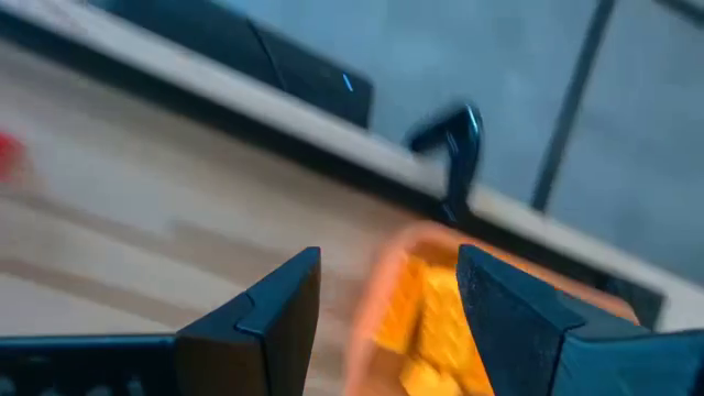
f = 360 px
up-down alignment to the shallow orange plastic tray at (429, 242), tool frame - down: 73 mm
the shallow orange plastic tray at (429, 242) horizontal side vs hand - right
